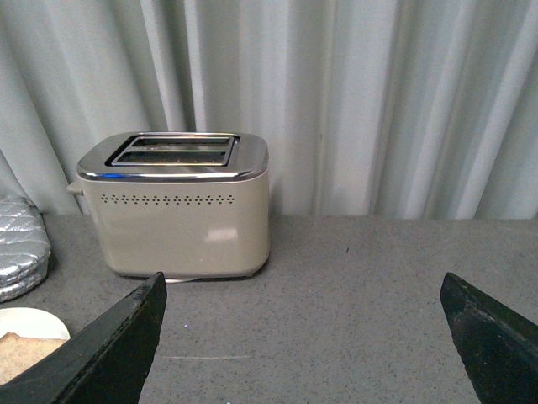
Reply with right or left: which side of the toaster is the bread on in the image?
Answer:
left
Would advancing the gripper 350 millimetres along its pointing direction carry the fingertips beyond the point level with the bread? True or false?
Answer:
true
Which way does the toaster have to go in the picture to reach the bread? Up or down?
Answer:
down
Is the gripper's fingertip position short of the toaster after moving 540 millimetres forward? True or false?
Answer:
false
